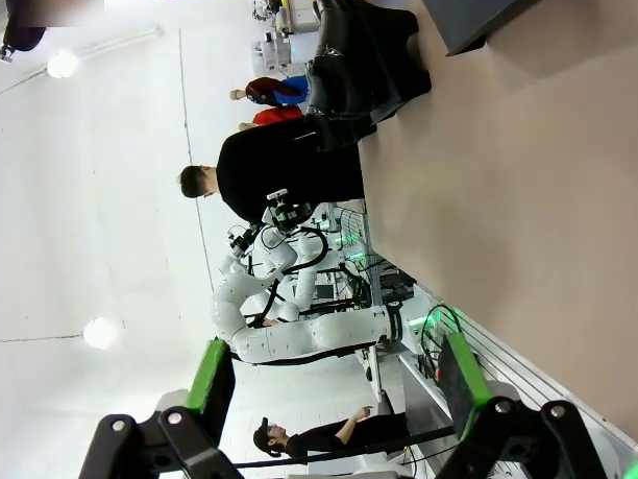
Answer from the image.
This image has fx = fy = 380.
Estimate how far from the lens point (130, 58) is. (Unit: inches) Somewhere near 176.0 in.
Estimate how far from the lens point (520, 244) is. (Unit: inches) Somewhere near 16.5 in.
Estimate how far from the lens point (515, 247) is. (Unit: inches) Somewhere near 17.1 in.
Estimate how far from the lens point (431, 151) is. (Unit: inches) Somewhere near 26.3 in.
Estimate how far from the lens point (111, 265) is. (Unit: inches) Somewhere near 198.7 in.
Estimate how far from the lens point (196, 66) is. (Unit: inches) Somewhere near 183.3 in.
